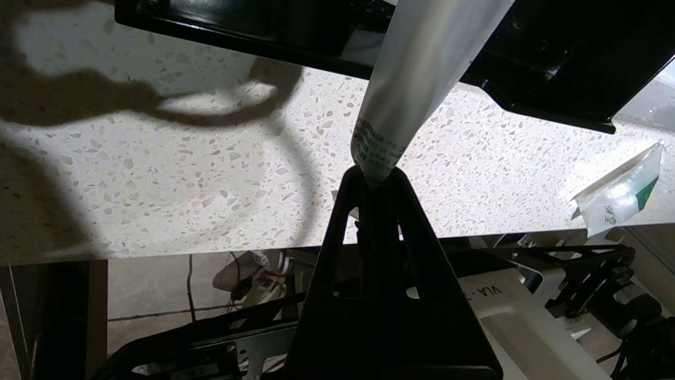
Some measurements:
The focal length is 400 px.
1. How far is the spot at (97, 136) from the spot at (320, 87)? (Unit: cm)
9.1
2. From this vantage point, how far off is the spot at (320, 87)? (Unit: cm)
17.5
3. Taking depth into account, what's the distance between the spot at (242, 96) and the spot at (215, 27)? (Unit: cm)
7.4
